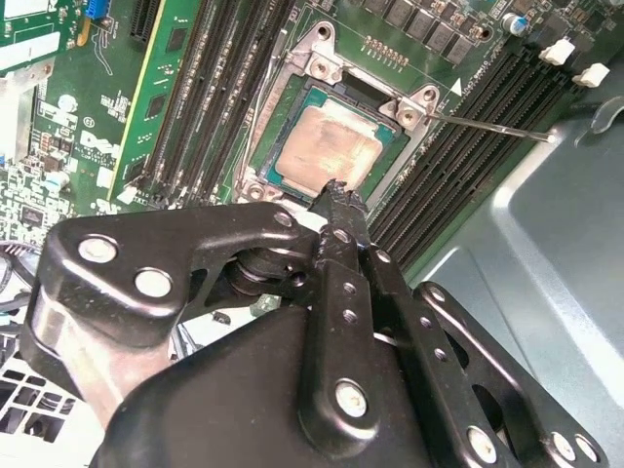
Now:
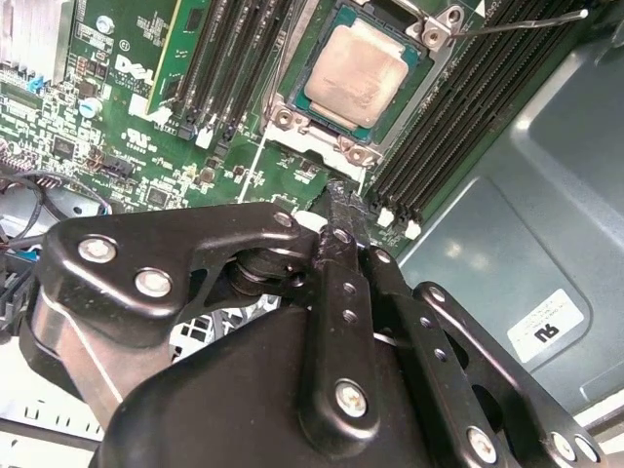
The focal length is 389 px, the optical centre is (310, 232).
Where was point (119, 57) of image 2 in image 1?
[84, 132]
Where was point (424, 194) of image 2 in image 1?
[404, 261]
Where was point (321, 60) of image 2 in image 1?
[292, 139]
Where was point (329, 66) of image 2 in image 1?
[300, 145]
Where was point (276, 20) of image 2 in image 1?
[244, 101]
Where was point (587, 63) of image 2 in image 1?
[567, 142]
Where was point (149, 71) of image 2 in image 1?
[116, 146]
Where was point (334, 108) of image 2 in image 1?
[308, 183]
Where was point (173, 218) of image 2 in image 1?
on the gripper
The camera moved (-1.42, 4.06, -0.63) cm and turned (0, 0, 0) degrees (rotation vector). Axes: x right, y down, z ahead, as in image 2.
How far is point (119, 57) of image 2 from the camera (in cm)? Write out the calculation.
Match in image 1: (84, 132)
Lens distortion: small
Corrected for the turn = (84, 132) rotated by (0, 0, 0) degrees = (84, 132)
Parallax in y = 132 - 57 = 75 px
Pixels from centre = 132 - 232 = -100 px
Depth = (focal length * move down - pixels from centre * move ahead) / parallax = (389 * 4.06 - (-100) * (-0.63)) / 75 = (1579.34 - 63) / 75 = 1516.34 / 75 = 20.2 cm
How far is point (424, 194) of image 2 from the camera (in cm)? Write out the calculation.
Match in image 1: (404, 261)
Lens distortion: small
Corrected for the turn = (404, 261) rotated by (0, 0, 0) degrees = (404, 261)
Parallax in y = 261 - 194 = 67 px
Pixels from centre = 261 - 232 = 29 px
Depth = (focal length * move down - pixels from centre * move ahead) / parallax = (389 * 4.06 - 29 * (-0.63)) / 67 = (1579.34 - (-18.27)) / 67 = 1597.61 / 67 = 23.8 cm
